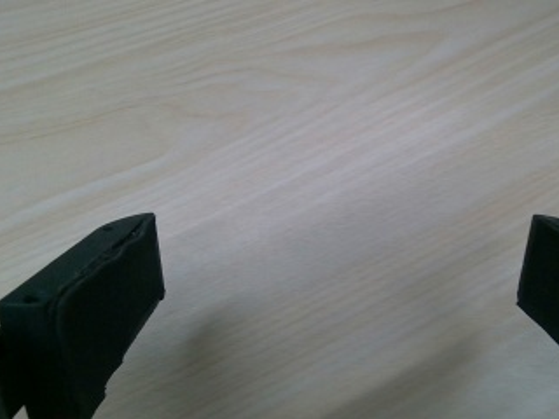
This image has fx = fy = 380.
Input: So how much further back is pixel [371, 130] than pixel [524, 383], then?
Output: 4.3 centimeters.
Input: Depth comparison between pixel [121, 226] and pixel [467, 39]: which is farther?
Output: Pixel [467, 39].
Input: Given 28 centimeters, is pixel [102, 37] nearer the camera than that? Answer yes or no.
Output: Yes.
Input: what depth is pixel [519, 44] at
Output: 15.8 centimeters.
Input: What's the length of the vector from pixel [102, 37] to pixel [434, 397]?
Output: 19.1 centimeters.
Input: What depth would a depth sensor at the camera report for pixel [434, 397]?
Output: 9.9 centimeters.
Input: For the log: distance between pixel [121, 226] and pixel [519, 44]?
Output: 17.5 centimeters.
